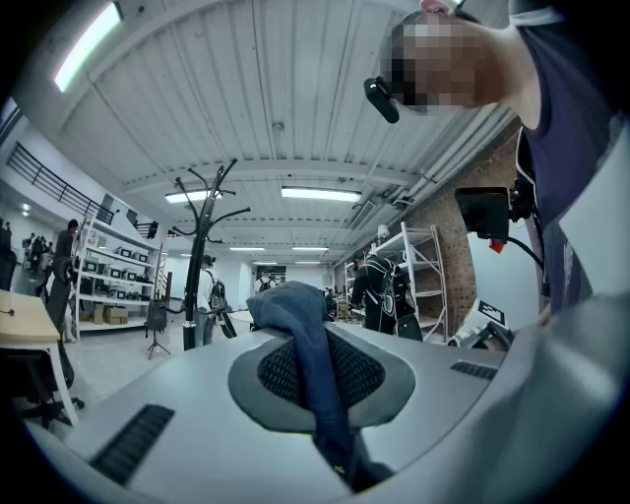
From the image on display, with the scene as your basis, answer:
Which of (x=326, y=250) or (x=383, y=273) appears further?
(x=326, y=250)

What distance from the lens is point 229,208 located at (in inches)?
112.87

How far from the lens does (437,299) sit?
1759mm

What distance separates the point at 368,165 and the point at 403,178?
569 mm

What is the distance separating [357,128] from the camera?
136.2 centimetres

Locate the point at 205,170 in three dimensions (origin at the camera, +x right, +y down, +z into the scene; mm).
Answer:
(-1572, -1149, 1691)

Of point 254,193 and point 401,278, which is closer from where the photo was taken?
point 401,278

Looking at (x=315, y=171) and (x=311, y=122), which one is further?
(x=315, y=171)

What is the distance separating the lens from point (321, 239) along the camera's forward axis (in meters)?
4.205

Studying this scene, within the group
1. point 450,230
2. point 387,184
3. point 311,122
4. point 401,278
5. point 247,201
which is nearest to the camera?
point 401,278

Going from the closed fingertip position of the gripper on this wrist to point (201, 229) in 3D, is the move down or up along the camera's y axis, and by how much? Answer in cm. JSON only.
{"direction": "up", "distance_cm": 14.1}

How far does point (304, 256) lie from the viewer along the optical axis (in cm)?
442.8

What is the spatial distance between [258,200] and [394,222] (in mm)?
2780

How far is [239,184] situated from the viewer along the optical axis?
2.210 metres

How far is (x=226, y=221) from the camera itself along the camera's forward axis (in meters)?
3.389

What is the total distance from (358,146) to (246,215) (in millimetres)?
2719

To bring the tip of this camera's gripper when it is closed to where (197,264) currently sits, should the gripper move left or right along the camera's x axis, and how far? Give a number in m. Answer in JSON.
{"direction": "left", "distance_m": 0.473}

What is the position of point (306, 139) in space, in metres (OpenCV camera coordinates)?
(-0.102, -1.333, 1.528)

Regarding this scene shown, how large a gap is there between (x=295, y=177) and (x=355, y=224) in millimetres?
1708

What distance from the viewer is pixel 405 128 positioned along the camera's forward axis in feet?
4.145

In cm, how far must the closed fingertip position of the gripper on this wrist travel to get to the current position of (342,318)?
489.0

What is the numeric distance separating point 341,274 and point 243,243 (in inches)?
124.21

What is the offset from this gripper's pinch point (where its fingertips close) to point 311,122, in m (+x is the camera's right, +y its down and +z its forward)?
(-0.047, -1.445, 1.205)

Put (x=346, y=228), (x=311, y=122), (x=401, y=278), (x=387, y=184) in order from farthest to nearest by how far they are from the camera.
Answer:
(x=346, y=228)
(x=387, y=184)
(x=311, y=122)
(x=401, y=278)

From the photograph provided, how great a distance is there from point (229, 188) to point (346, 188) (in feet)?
6.694

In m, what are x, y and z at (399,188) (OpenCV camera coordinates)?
(1.353, -1.010, 2.114)

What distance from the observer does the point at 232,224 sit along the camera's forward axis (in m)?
3.399
